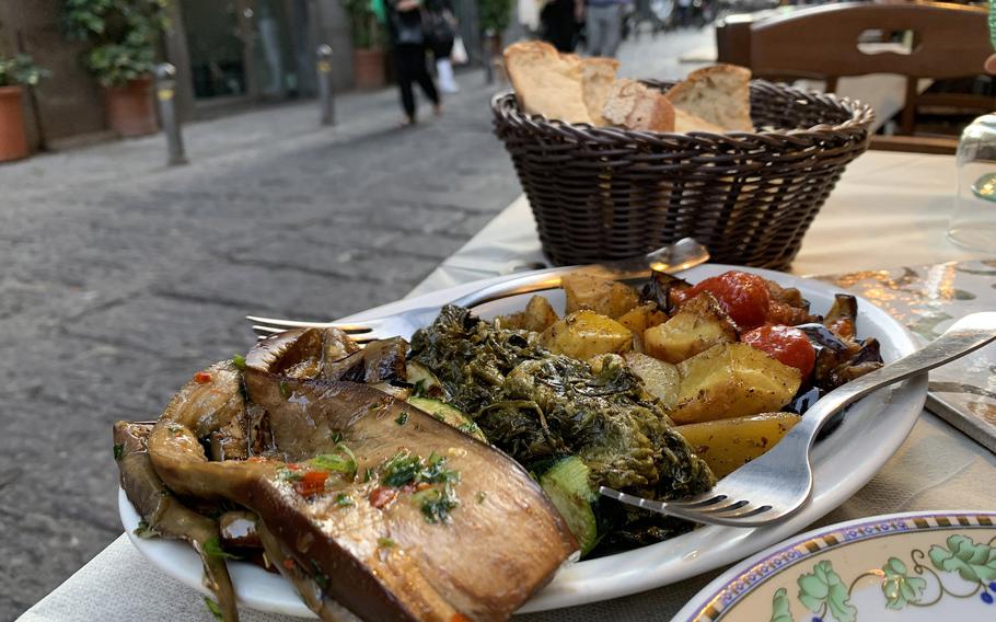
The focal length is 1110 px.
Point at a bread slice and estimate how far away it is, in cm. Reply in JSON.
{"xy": [716, 96], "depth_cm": 64.6}
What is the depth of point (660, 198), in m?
0.516
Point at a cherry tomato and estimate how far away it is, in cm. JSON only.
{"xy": [737, 297], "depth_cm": 44.3}
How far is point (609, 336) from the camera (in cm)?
42.4
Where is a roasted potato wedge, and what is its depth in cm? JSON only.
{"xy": [732, 384], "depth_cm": 38.7}
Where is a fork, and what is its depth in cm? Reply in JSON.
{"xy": [498, 290], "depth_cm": 48.5}
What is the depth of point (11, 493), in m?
0.814
